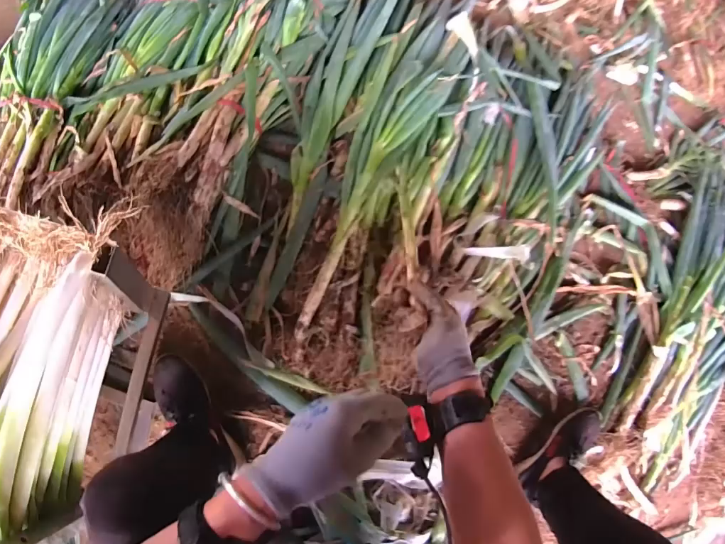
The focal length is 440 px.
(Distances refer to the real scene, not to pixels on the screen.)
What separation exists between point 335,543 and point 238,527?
18.48 inches

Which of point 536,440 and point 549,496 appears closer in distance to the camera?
point 549,496

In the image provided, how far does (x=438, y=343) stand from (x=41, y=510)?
19.66 inches

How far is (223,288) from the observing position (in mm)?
732

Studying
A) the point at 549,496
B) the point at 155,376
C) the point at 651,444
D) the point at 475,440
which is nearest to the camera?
the point at 475,440

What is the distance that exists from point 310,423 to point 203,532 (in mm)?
117

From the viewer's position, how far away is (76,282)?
1.241 feet

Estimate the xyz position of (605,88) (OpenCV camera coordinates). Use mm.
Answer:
(701, -506, 1019)

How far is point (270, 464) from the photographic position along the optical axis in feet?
0.92

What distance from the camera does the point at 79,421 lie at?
43.9 cm

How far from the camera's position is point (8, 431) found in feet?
0.99

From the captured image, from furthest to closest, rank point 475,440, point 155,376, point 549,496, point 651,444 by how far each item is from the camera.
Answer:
point 651,444 → point 155,376 → point 549,496 → point 475,440

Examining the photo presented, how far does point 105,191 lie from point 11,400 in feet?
1.48

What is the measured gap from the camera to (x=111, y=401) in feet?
2.19

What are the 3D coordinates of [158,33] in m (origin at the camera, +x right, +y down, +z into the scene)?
(-0.405, -0.471, 0.703)

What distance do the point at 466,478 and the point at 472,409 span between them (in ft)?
0.23

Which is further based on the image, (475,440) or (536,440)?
(536,440)

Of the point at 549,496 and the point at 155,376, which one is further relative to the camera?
the point at 155,376

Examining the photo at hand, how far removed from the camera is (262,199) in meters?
0.77

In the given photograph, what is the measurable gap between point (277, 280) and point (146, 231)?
0.24 meters

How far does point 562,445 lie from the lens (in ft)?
2.26

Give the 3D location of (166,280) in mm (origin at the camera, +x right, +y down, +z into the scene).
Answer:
(-327, 18, 676)

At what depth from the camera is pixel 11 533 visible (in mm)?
271
